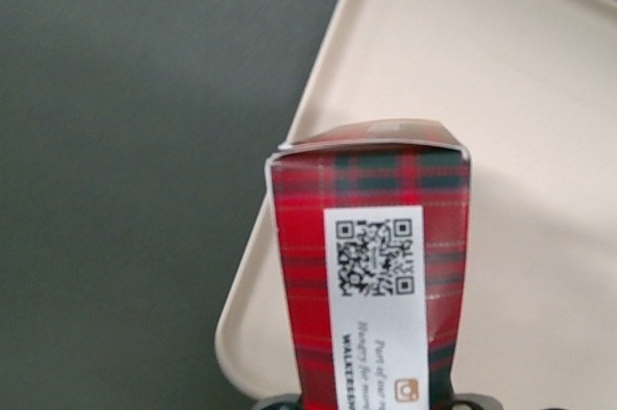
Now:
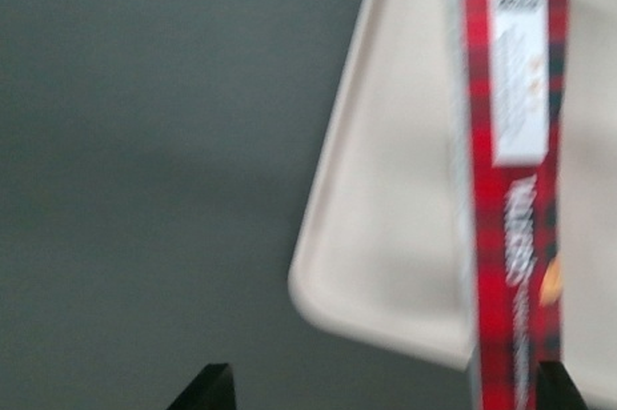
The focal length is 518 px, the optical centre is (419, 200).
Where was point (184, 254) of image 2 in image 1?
[87, 305]
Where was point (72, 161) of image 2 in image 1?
out of view
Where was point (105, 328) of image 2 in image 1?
out of view
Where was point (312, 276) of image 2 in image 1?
[239, 339]
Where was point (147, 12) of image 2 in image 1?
[78, 25]
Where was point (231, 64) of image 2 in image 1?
[169, 90]
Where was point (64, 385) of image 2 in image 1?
out of view
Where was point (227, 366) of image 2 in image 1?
on the gripper
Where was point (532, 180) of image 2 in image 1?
moved
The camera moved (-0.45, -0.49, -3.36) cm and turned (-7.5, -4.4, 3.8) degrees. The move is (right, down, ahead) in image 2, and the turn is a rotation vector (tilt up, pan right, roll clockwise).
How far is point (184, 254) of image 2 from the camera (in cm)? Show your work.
Same point in image 1: (87, 305)
Lens distortion: small
Corrected for the turn = (87, 305) rotated by (7.5, 4.4, -3.8) degrees = (151, 252)
Shift in x = 151 - 184 = -33 px
Pixels from centre = 151 - 419 = -268 px
Depth = (focal length * move right - pixels from centre * move ahead) / shift = (518 * (-0.45) - (-268) * (-3.36)) / (-33) = (-233.1 - 900.48) / (-33) = -1133.58 / (-33) = 34.4 cm
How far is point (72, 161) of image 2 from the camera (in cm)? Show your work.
Same point in image 1: out of view, so can't triangulate
Depth: about 31.8 cm
